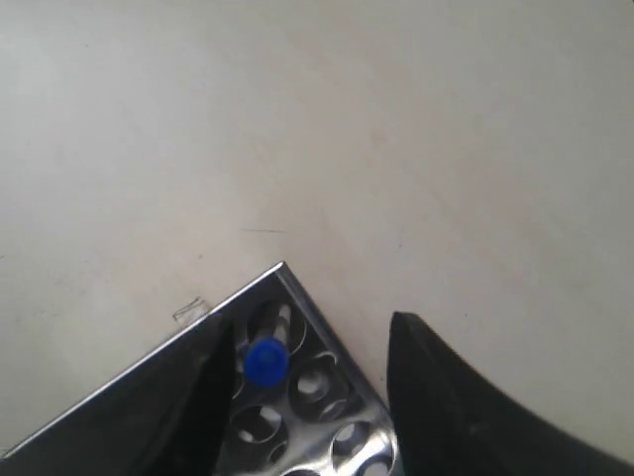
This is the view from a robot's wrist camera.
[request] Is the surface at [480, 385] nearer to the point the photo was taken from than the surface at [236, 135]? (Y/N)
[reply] Y
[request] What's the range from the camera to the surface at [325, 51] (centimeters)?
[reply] 28.6 centimetres
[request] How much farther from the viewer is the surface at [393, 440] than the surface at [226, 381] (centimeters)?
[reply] 5.7 centimetres
